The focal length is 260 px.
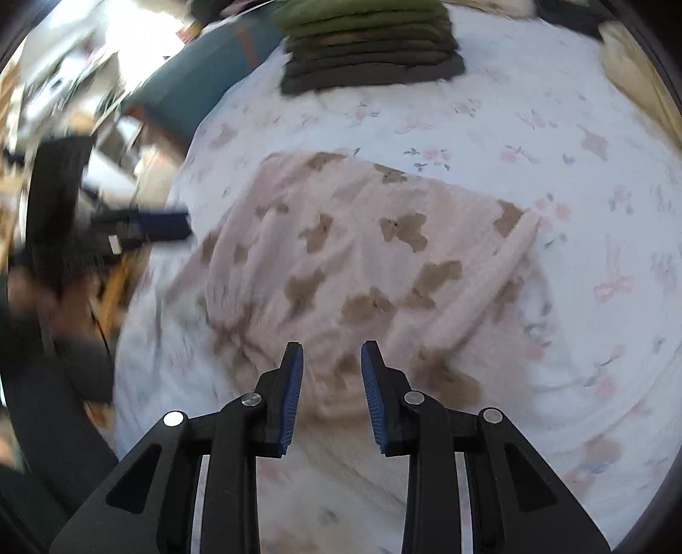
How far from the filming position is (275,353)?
21.8 cm

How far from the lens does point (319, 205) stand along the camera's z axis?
0.860 feet

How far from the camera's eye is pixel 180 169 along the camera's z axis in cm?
43.8

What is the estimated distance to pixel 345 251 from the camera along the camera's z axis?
22.8cm

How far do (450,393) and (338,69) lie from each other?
17.76 inches

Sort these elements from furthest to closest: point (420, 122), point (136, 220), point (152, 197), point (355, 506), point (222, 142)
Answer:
point (152, 197) > point (222, 142) > point (420, 122) > point (136, 220) > point (355, 506)

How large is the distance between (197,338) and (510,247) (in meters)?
0.31

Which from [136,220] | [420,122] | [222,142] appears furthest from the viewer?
[222,142]

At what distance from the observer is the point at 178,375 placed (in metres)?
0.25

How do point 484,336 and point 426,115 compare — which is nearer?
point 484,336

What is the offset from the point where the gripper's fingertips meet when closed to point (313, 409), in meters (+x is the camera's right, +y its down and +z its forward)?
(-0.015, 0.061, 0.057)

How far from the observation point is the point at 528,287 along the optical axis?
0.16 m

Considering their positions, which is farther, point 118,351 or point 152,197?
point 152,197

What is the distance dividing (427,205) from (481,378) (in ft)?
0.49

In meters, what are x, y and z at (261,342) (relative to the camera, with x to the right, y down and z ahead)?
(-0.064, 0.054, 0.229)

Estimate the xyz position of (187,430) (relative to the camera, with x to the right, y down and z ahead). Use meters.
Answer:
(-0.045, 0.045, 0.063)

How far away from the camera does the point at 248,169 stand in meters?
0.35

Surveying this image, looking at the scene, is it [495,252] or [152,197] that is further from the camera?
[152,197]

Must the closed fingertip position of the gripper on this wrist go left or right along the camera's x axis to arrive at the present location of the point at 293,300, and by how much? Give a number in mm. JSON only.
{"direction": "left", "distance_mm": 36}

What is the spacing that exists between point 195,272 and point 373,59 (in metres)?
0.40

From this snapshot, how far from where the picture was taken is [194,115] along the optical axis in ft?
1.40

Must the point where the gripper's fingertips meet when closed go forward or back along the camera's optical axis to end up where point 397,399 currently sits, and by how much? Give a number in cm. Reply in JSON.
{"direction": "back", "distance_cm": 4.9}

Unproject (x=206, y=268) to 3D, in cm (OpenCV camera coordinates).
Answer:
(-15.2, -1.8, 29.3)

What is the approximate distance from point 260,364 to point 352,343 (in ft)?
0.28

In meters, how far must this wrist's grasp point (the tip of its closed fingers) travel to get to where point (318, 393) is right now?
0.08

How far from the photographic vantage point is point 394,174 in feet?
0.80

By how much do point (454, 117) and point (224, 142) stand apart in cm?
39.7
